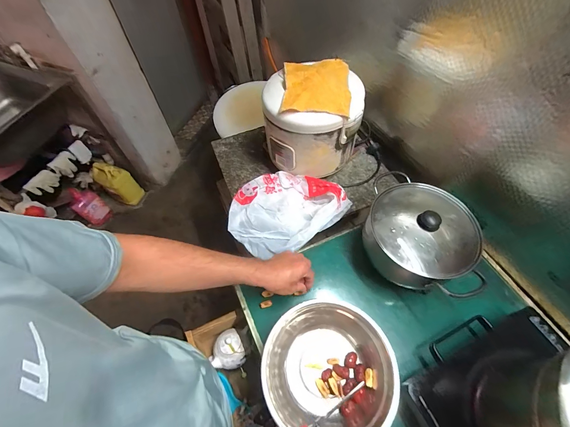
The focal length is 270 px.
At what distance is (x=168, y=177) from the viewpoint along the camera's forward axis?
1.853 metres

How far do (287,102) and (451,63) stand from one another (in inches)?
14.38

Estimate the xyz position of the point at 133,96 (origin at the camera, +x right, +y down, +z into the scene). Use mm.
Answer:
(-802, -619, 1414)

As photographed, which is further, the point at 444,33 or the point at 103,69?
the point at 103,69

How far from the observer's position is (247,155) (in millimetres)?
889

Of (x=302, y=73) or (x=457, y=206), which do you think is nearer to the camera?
(x=457, y=206)

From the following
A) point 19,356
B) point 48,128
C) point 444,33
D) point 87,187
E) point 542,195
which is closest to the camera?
point 19,356

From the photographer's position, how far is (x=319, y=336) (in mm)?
549

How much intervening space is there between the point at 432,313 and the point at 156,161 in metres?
1.676

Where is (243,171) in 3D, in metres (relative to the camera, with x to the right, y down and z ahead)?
(-0.132, -0.135, 0.848)

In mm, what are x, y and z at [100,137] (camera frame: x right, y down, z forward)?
(-1041, -427, 1504)

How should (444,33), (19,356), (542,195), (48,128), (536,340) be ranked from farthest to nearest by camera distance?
(48,128) → (444,33) → (542,195) → (536,340) → (19,356)

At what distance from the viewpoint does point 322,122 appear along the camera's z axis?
624mm

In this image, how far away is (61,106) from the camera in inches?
53.40

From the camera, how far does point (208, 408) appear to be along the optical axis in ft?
1.166

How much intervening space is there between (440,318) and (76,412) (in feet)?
2.173

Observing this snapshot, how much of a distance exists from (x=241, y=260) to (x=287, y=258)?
108mm

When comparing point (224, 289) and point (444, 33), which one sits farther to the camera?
point (224, 289)

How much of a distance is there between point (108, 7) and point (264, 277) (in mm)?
1417

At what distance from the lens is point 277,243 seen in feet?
2.251

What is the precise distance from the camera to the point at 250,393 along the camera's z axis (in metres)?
0.641

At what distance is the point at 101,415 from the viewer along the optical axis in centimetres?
20.9

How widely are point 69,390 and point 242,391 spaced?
0.539m
